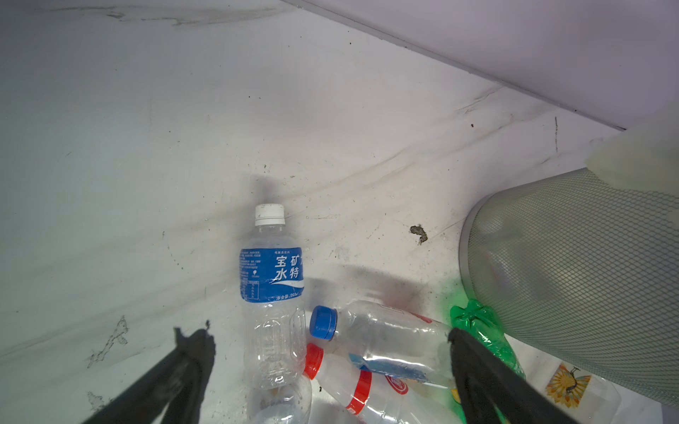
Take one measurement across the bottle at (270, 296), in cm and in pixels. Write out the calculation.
True size ≈ 5.5 cm
Endpoints: (242, 297), (300, 295)
Size in the image = sqrt((300 - 242)^2 + (297 - 295)^2) = 58 px
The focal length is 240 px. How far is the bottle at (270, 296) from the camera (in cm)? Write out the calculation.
Distance from the camera = focal length * true size / size in the image = 240 * 5.5 / 58 = 22.8 cm
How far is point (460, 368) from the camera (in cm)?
8.9
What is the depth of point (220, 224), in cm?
27.1
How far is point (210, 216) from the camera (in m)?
0.268
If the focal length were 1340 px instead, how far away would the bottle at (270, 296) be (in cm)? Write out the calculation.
Distance from the camera = focal length * true size / size in the image = 1340 * 5.5 / 58 = 127.1 cm
